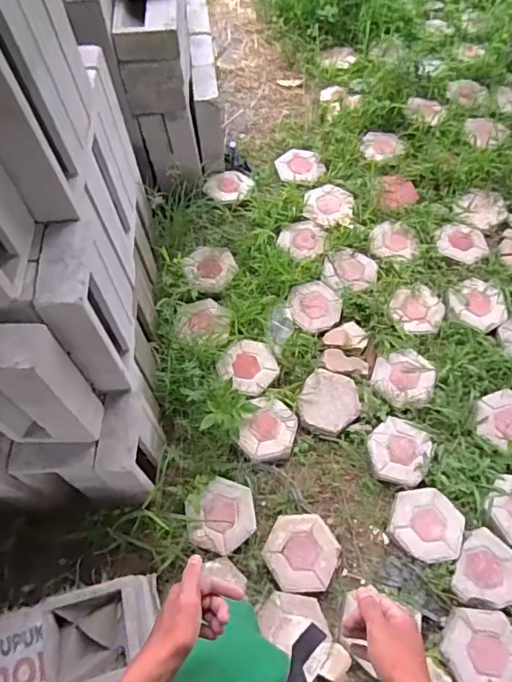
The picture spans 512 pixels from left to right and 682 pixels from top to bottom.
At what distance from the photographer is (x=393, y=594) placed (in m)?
1.340

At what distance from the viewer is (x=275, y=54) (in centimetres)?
238.3

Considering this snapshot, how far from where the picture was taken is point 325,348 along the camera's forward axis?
5.453 ft

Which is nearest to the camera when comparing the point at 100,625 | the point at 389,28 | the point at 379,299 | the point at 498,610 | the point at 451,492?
the point at 100,625

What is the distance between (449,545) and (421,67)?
73.97 inches

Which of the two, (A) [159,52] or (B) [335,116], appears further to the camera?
(B) [335,116]

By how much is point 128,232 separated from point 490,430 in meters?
1.241

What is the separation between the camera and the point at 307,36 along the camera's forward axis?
2.270 m

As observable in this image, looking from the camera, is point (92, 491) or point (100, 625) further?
point (92, 491)

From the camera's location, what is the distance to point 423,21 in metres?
2.247

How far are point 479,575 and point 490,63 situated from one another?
6.778ft

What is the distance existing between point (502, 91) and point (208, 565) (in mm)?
2223

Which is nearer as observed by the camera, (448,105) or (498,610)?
(498,610)

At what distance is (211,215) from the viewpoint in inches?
73.14

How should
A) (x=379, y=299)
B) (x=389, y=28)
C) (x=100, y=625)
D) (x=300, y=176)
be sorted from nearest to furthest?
(x=100, y=625)
(x=379, y=299)
(x=300, y=176)
(x=389, y=28)

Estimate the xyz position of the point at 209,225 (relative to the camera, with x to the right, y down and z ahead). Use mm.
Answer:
(-177, -440, 1855)

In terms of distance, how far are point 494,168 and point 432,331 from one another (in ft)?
2.478

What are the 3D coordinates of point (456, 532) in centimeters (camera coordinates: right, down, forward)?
(56.6, 54.1, 137.4)

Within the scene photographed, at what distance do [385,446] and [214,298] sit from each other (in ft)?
2.523

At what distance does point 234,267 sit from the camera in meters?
1.785

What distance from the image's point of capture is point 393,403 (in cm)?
155.3

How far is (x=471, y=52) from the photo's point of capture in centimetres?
217.9

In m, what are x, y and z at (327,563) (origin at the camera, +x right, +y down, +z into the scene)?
(0.193, 0.606, 1.326)
